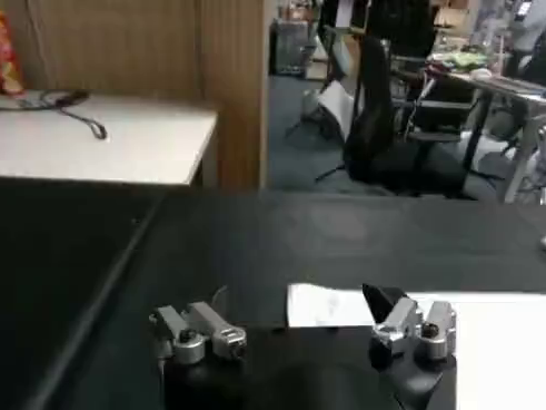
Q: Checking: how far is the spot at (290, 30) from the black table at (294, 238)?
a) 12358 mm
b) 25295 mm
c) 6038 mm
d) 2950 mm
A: c
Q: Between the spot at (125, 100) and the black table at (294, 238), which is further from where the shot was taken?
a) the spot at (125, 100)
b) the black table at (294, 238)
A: a
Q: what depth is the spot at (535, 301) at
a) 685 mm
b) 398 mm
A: b
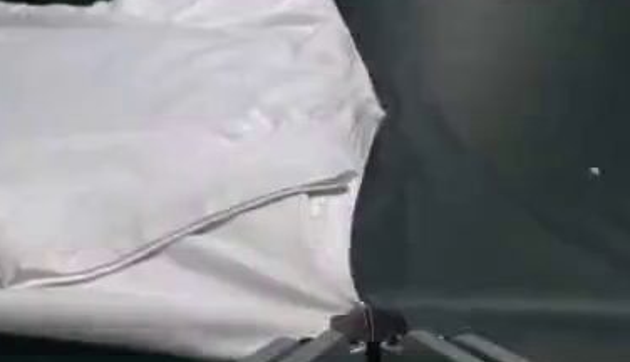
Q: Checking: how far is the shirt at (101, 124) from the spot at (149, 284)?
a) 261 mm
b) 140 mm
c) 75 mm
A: b
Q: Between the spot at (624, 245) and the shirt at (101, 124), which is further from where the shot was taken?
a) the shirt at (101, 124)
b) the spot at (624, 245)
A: a
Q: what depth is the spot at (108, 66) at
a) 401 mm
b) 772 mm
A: a
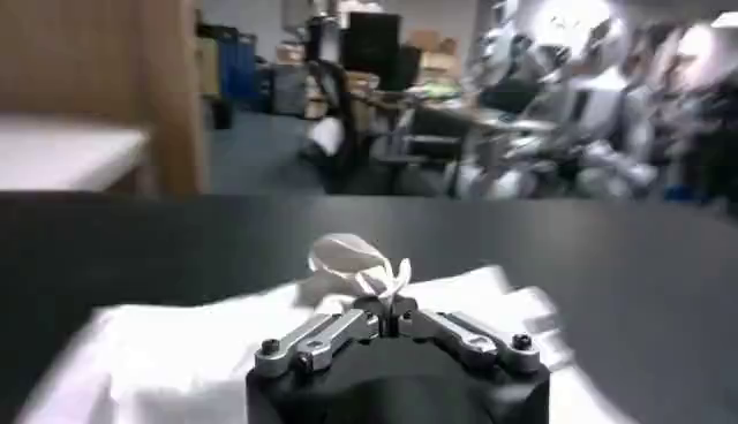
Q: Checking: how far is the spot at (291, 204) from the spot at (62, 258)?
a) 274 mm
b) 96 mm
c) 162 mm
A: a
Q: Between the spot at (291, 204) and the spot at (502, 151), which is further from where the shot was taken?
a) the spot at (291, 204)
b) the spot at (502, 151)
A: b
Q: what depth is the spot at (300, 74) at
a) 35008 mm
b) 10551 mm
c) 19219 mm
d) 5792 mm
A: d
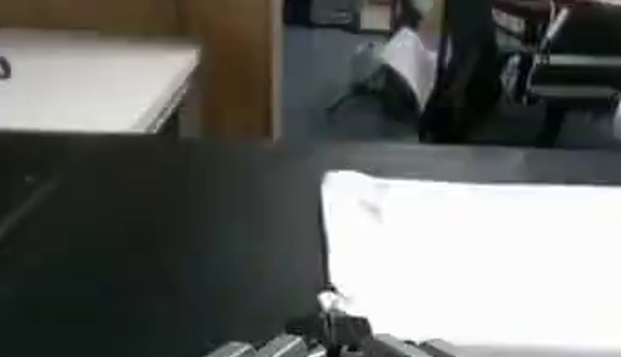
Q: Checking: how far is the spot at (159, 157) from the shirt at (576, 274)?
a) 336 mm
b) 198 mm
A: a
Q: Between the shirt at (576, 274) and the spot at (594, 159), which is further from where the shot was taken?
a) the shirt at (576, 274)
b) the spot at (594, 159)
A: b
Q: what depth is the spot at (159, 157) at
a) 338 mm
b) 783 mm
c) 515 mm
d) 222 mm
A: c
